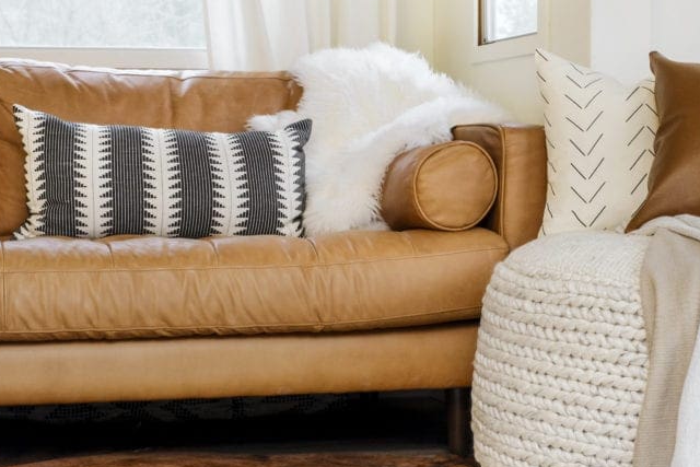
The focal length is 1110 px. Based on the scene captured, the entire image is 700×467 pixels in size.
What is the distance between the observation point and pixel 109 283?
2.31m

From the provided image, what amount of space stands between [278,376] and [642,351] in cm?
84

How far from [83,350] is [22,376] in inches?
5.4

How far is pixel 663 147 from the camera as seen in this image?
2.49m

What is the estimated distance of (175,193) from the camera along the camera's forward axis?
9.15ft

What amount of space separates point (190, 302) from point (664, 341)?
99cm

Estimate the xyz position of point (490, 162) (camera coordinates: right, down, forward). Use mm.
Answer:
(327, -166, 2580)

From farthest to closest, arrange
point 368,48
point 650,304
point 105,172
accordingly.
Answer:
point 368,48, point 105,172, point 650,304

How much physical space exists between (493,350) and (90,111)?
1.44m

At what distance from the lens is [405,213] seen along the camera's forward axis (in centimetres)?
257

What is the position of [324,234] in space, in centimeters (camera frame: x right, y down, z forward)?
(-6, 0, 259)

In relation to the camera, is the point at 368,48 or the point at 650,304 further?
the point at 368,48

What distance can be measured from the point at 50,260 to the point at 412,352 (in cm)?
81

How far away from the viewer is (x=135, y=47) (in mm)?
3786

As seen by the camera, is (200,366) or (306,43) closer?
(200,366)

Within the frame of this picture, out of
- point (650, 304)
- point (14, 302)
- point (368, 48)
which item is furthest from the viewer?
point (368, 48)

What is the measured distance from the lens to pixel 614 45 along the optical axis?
2.99 metres

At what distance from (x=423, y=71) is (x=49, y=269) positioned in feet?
4.22

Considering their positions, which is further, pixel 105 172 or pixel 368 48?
pixel 368 48

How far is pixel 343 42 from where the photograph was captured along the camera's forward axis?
12.3 ft

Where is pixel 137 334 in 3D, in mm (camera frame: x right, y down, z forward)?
(-449, 212, 2339)

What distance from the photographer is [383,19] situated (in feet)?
12.5

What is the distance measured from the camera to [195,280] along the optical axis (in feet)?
7.70
